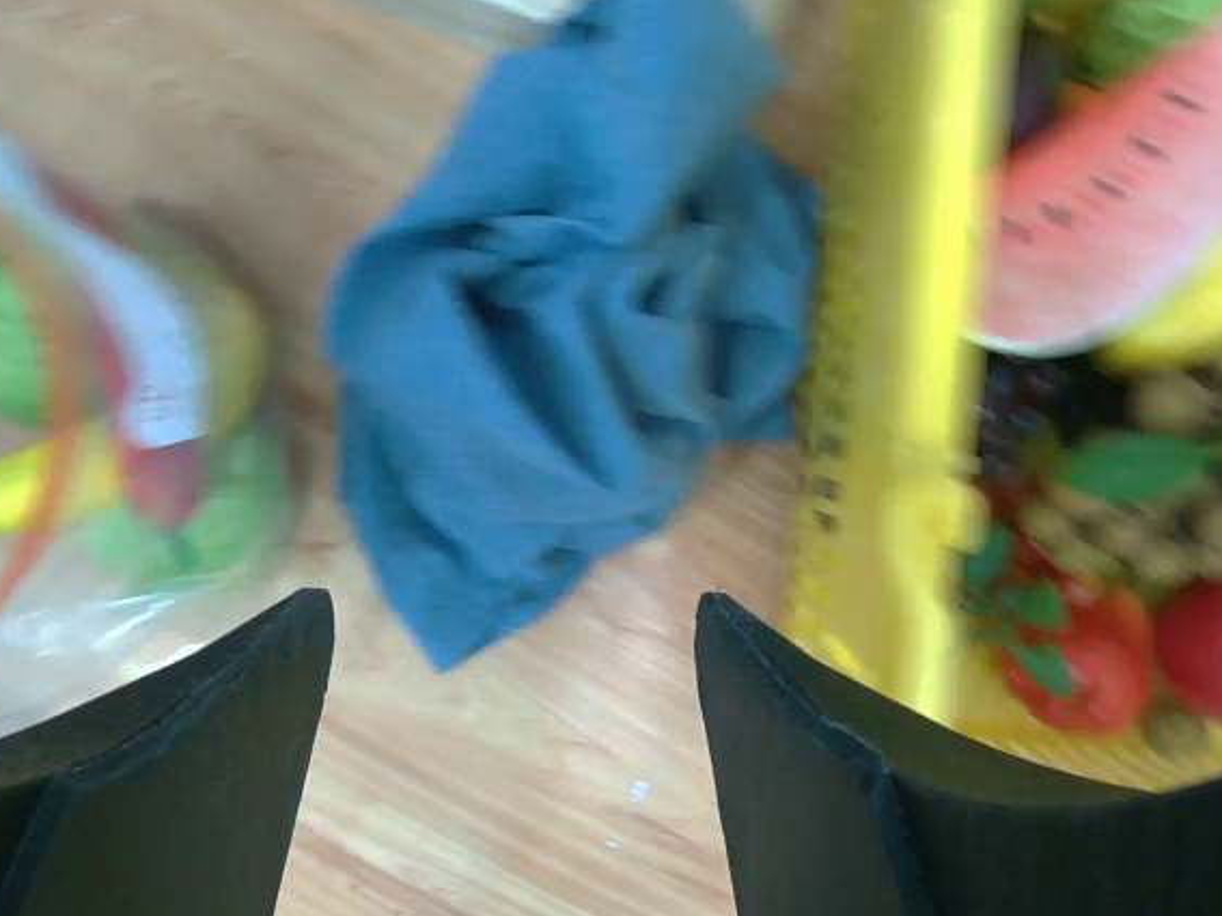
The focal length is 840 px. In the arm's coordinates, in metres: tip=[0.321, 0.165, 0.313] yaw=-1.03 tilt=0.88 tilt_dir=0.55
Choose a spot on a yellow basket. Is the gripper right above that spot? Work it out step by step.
Yellow basket: pixel (891, 503)
Where the gripper would land: (538, 551)
Offset right in the image ≈ 0.091 m
Offset up in the image ≈ 0.020 m
Image right, in the arm's axes = (cos(yaw), sin(yaw)) = (cos(-1.03), sin(-1.03)) = (0.515, -0.857)
Image up, in the arm's axes = (-sin(yaw), cos(yaw)) = (0.857, 0.515)
Move = offset right × image right + offset up × image up = 0.091 × (0.515, -0.857) + 0.020 × (0.857, 0.515) = (0.064, -0.068) m
Goal = tip + move = (0.321, 0.165) + (0.064, -0.068) = (0.385, 0.097) m
Distance to move = √(0.064² + (-0.068)²) = 0.093 m
Lined up (within 0.02 m)? 0.093 ≥ 0.02, so no
